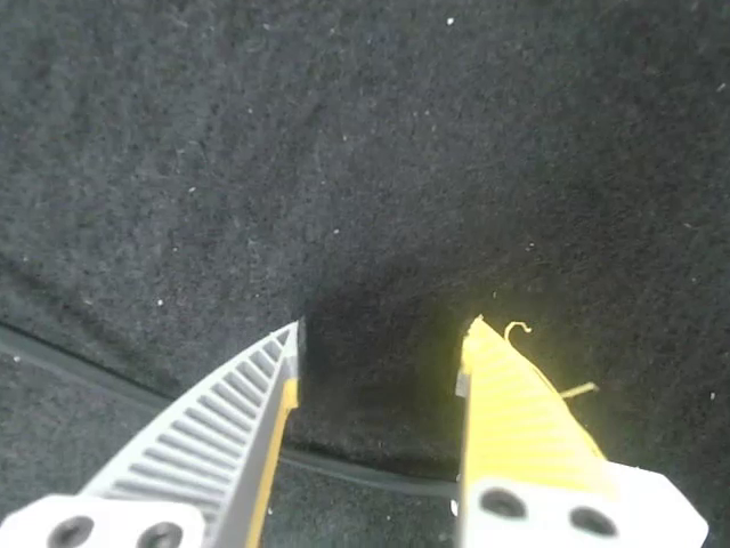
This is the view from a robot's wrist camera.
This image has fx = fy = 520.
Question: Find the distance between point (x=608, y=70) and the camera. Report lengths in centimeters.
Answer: 11.3

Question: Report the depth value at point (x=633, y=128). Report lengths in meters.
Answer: 0.117

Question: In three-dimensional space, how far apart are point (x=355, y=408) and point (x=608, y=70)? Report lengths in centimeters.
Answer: 9.8

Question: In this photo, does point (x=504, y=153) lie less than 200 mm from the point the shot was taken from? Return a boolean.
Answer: true

